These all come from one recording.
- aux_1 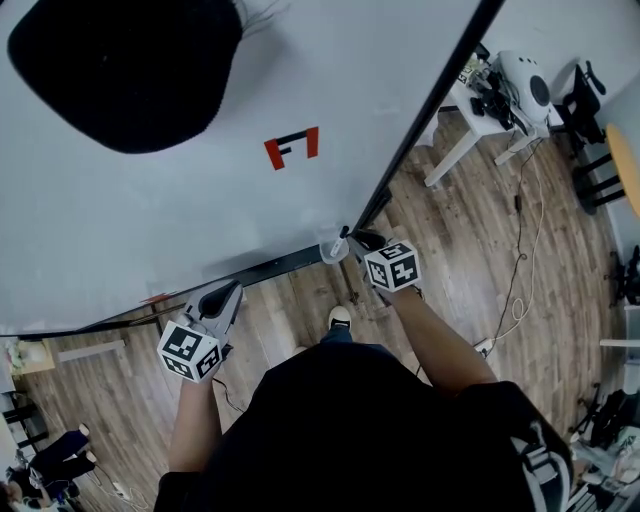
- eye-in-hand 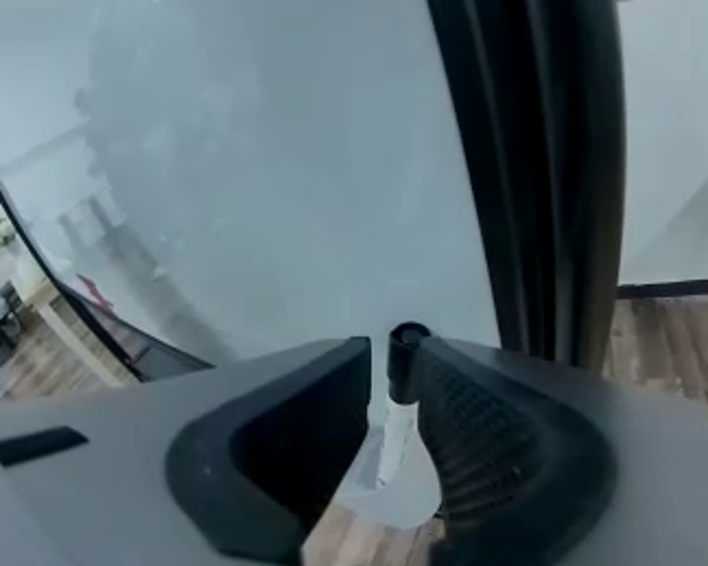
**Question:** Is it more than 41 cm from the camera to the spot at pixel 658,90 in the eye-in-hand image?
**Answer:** yes

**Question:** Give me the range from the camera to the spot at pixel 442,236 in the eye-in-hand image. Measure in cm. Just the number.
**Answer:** 11.5

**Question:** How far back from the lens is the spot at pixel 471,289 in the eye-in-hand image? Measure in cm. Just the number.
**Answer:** 12.8

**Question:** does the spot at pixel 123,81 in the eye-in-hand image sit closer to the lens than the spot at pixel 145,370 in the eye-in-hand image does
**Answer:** yes

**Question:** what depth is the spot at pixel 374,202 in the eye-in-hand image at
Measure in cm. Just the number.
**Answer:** 11.7

